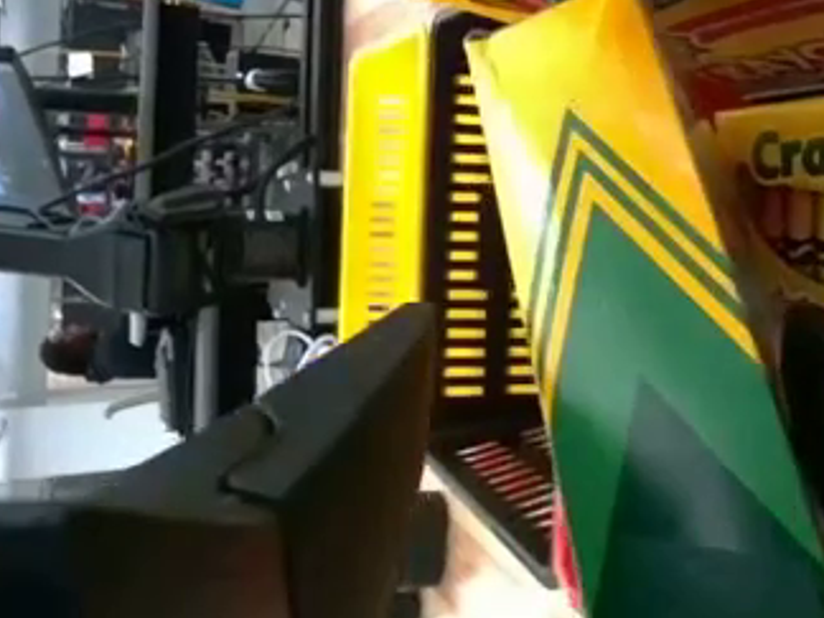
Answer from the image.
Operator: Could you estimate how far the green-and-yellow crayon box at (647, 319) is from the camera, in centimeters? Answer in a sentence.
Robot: From where the picture was taken, the green-and-yellow crayon box at (647, 319) is about 9.2 centimeters away.
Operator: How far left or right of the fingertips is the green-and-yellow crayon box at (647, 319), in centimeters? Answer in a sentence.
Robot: With respect to the gripper tips, the lateral displacement of the green-and-yellow crayon box at (647, 319) is 0.2 centimeters to the right.
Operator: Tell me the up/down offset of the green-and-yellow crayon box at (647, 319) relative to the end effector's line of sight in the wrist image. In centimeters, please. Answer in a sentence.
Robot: To line the gripper up with the green-and-yellow crayon box at (647, 319) in its own frame, it must move 1.1 centimeters up.
